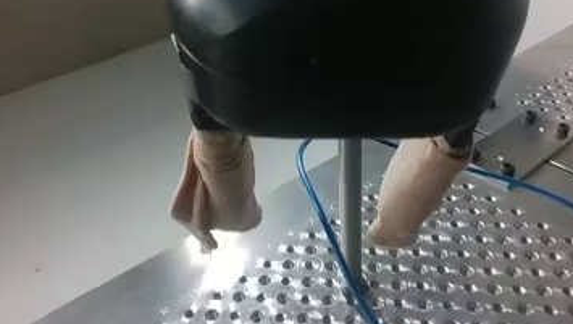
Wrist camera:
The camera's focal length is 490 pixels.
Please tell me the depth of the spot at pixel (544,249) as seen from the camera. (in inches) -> 12.4 in.
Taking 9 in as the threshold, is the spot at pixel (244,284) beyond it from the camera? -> Yes
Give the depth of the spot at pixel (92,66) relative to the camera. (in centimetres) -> I'd estimate 243.8 cm.
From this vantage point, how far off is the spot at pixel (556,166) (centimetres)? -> Its depth is about 38.3 cm.
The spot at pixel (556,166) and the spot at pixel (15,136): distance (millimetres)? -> Approximately 2032 mm.
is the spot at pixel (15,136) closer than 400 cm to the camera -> Yes
